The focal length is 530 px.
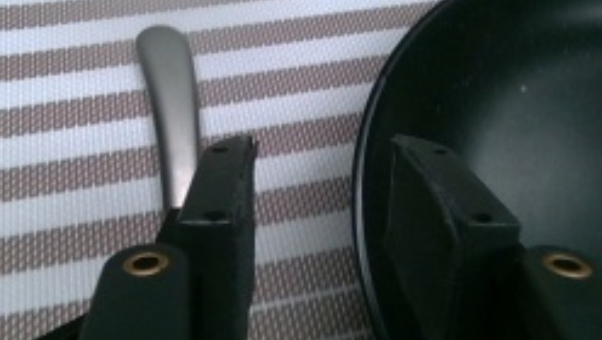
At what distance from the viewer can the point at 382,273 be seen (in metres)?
0.127

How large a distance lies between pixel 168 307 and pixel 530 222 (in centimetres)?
12.8

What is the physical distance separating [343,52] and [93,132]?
0.302 feet

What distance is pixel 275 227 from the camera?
0.159 m

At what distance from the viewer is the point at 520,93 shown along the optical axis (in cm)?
17.9

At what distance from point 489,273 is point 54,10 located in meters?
0.176

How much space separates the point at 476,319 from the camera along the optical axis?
0.262ft

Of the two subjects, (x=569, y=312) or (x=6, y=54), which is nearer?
(x=569, y=312)

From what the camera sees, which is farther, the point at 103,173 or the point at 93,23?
the point at 93,23

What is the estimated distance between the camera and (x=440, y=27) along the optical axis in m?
0.170

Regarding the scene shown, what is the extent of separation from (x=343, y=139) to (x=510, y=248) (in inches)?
4.01

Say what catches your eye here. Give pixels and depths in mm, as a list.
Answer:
- metal utensil handle [168, 98]: 171 mm
- striped placemat [1, 103]: 167 mm

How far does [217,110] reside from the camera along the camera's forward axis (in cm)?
17.5

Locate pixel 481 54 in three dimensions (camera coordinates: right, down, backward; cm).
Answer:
(6.0, -3.8, -17.6)

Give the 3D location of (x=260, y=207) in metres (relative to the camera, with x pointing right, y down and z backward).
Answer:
(-0.012, 0.011, -0.161)

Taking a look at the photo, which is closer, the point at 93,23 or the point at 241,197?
the point at 241,197

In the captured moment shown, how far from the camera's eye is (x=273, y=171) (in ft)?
0.549

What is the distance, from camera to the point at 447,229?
0.261 feet
